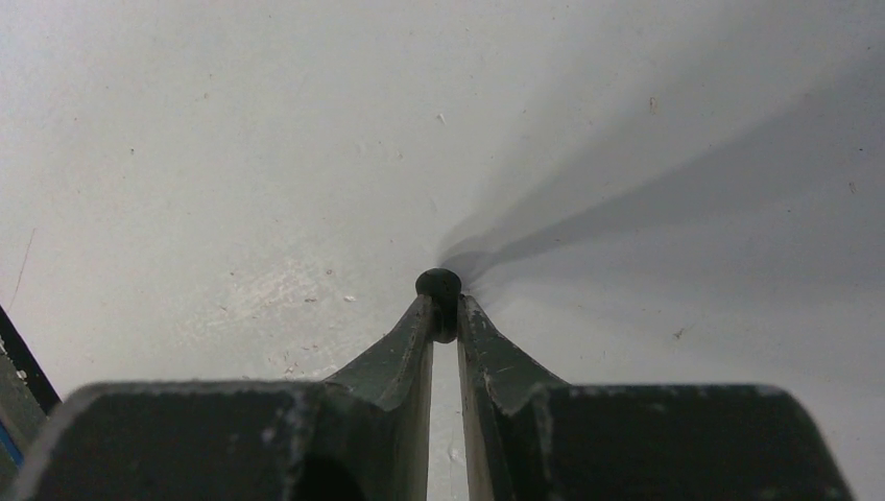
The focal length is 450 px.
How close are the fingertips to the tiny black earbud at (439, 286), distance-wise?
1.0 centimeters
